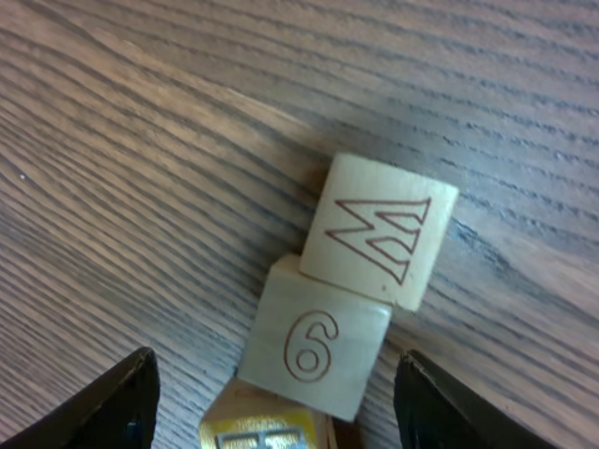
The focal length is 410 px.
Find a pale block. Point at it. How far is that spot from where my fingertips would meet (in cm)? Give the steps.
Where the fingertips would meet: at (273, 371), depth ~ 9.5 cm
Pale block: at (384, 207), depth ~ 9.2 cm
Ahead = object depth - fingertip depth = 9.2 - 9.5 = -0.3 cm
Right of the fingertips ~ 2.5 cm
Down from the fingertips ~ -3.8 cm
Straight-line distance = sqrt(ahead**2 + right**2 + down**2) = sqrt((-0.3)**2 + 2.5**2 + (-3.8)**2) = 4.6 cm
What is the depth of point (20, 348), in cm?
14.5
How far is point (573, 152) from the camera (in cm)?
11.2
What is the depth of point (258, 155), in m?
0.13
